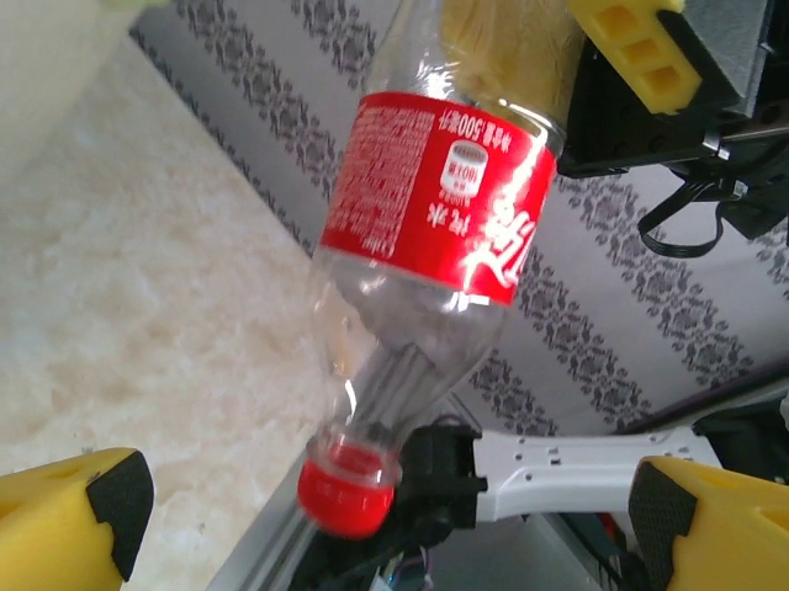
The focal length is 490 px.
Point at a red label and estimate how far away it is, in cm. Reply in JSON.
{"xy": [445, 184], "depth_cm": 12.6}
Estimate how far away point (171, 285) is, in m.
0.467
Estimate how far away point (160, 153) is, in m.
0.554
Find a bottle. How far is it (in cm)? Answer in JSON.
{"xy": [453, 150], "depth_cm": 12.5}
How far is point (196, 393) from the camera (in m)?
0.425
